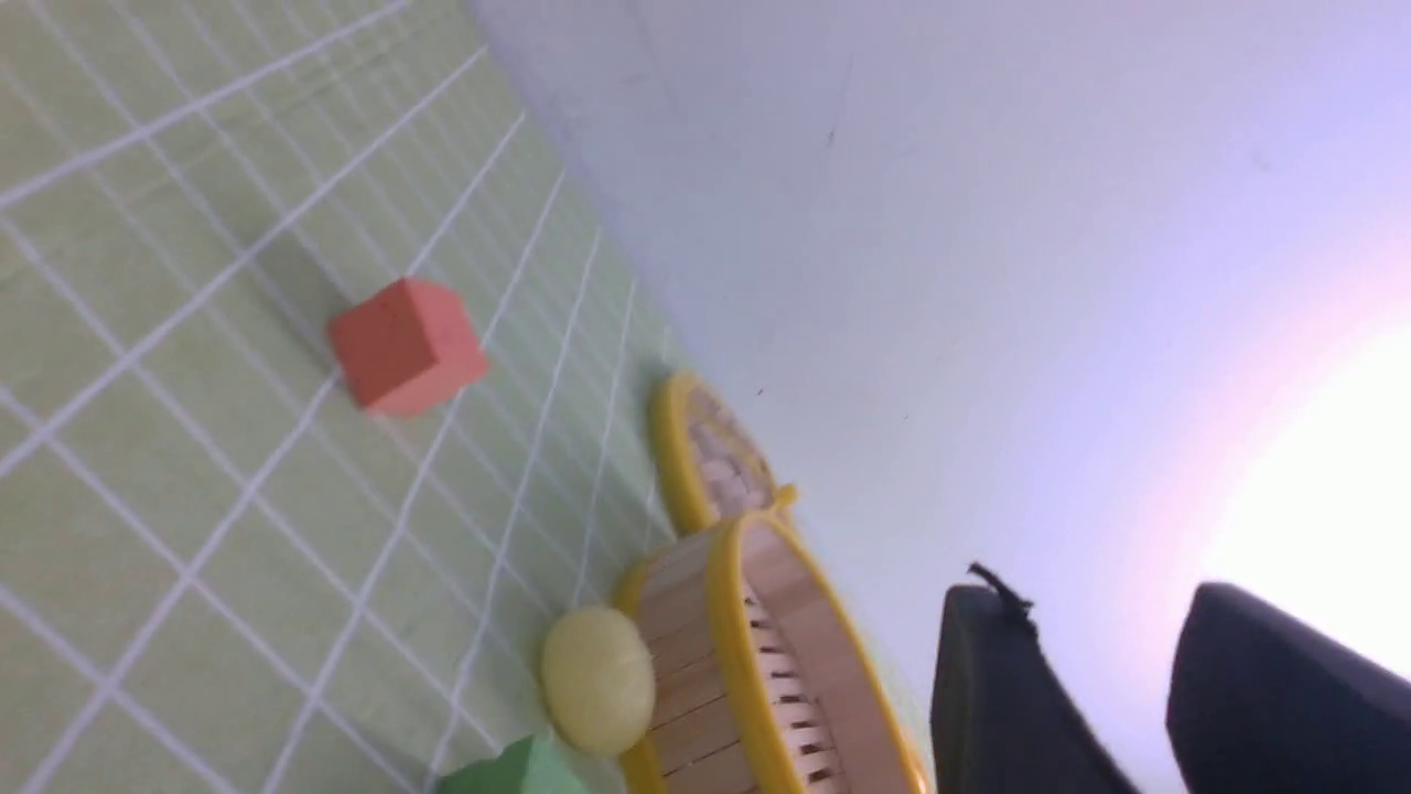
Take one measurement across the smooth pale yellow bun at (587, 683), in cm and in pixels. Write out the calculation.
Physical size ≈ 4.2 cm
Edge pixels: (543, 692), (653, 671)
Apparent size = √((653 - 543)² + (692 - 671)²) = 112 px
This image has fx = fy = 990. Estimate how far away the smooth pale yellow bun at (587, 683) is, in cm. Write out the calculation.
Distance = focal length × physical size / apparent size = 990 × 4.2 / 112 = 37.1 cm
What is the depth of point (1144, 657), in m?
0.966
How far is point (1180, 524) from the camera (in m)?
0.886
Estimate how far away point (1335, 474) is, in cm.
85.1
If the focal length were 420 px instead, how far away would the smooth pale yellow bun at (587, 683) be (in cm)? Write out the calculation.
Distance = focal length × physical size / apparent size = 420 × 4.2 / 112 = 15.8 cm
